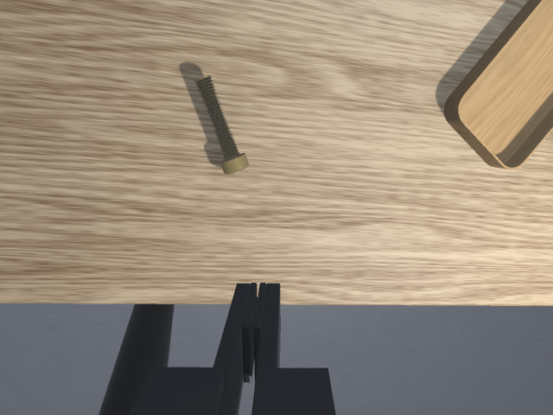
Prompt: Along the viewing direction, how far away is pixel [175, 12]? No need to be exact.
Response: 13in

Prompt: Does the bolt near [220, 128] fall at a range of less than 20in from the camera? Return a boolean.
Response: True

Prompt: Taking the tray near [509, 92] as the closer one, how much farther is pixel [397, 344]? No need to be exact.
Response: 42in

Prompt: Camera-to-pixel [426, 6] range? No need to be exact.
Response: 15in

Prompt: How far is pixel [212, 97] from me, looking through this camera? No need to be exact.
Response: 14in

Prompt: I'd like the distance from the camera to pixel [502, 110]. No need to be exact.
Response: 17in

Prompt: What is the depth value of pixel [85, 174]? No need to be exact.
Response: 14in

